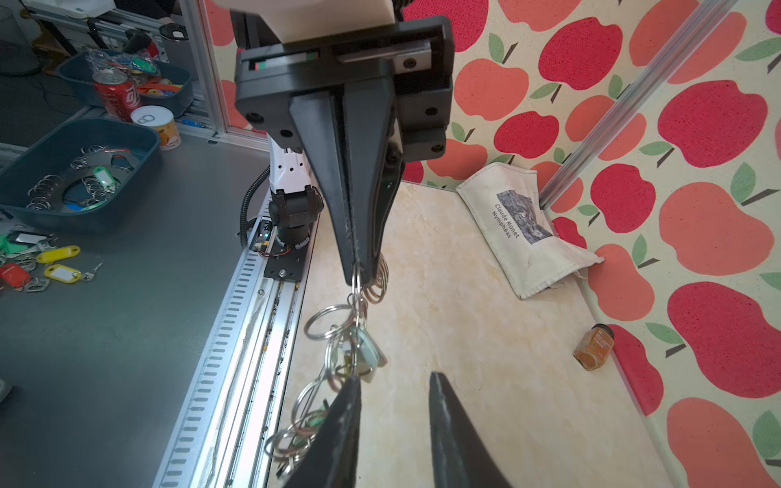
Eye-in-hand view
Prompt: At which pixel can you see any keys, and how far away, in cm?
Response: [368, 354], 13 centimeters

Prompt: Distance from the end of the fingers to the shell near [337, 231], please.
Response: no shell in this image

